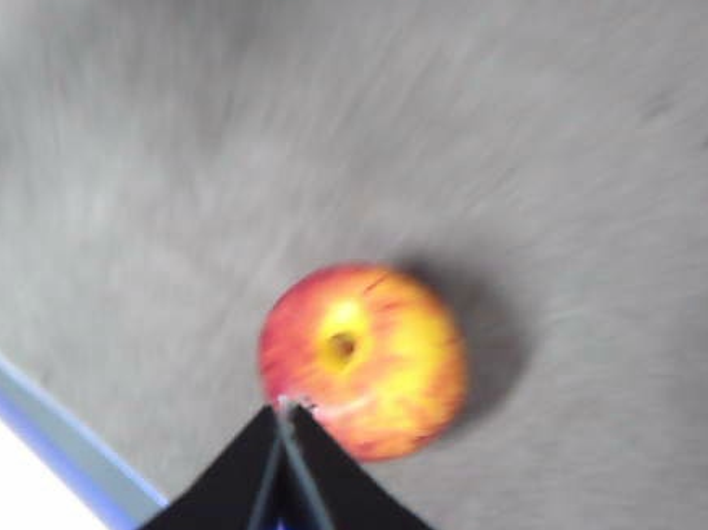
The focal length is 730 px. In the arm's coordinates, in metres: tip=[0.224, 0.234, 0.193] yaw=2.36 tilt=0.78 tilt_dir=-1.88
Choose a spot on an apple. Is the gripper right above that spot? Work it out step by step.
Apple: pixel (366, 357)
Spot straight below the gripper: (468, 471)
Error right in the picture: about -0.021 m
Error up in the picture: about 0.035 m
Picture right, in the arm's axes = (cos(yaw), sin(yaw)) = (cos(2.36), sin(2.36)) = (-0.710, 0.704)
Picture up, in the arm's axes = (-sin(yaw), cos(yaw)) = (-0.704, -0.710)
Move = error right * picture right + error up * picture up = -0.021 * (-0.710, 0.704) + 0.035 * (-0.704, -0.710) = (-0.010, -0.040) m
New position = tip + move = (0.224, 0.234) + (-0.010, -0.040) = (0.214, 0.194) m
Distance to move = sqrt((-0.010)^2 + (-0.040)^2) = 0.041 m
Lined up (within 0.02 m)? 0.041 >= 0.02, so no
